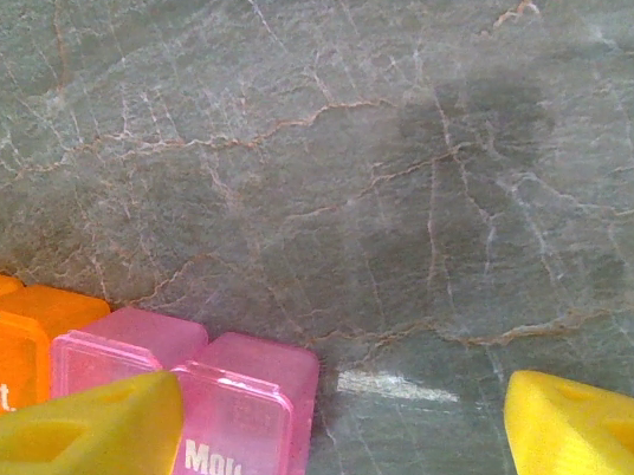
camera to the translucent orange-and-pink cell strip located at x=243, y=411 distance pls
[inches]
3.7
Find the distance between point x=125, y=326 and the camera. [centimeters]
11.1
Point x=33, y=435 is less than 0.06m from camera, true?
No
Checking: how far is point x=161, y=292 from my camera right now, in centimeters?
12.1
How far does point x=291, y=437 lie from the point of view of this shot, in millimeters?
96
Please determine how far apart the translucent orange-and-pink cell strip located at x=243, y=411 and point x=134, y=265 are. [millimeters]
50
